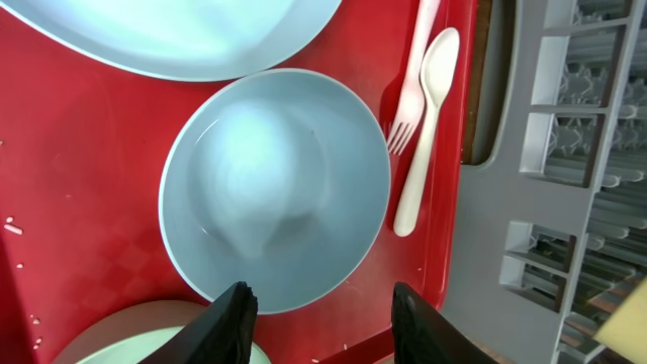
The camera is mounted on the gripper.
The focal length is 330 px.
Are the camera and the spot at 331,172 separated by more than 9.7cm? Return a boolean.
True

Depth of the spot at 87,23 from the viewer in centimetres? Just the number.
13.5

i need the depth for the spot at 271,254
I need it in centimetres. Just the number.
19.8

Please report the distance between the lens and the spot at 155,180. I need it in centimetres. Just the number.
16.7

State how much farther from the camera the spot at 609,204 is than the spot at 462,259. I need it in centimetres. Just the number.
6.7

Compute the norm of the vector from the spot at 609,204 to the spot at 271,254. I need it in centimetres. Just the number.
39.2

